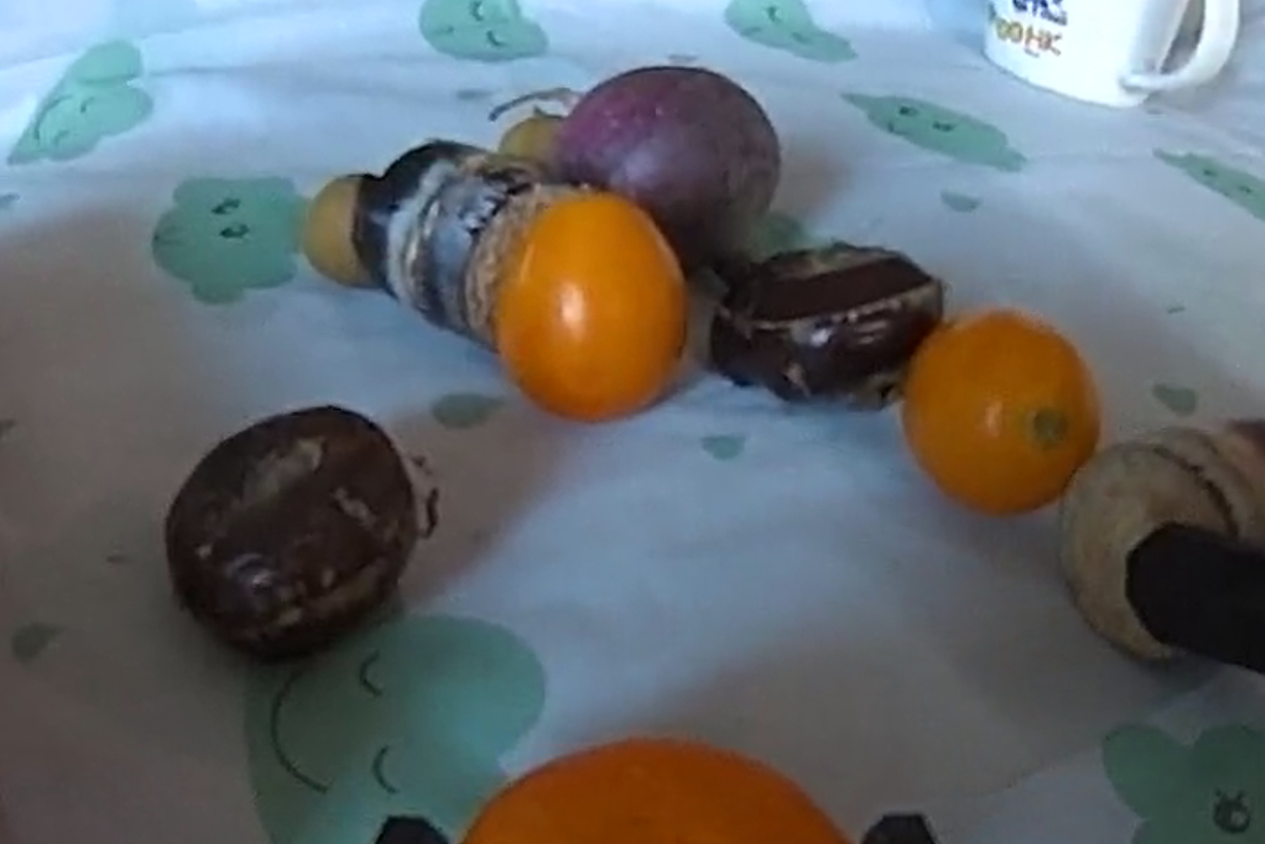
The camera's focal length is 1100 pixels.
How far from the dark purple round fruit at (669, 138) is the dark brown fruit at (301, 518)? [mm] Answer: 117 mm.
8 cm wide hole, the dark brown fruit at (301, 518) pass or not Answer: Yes.
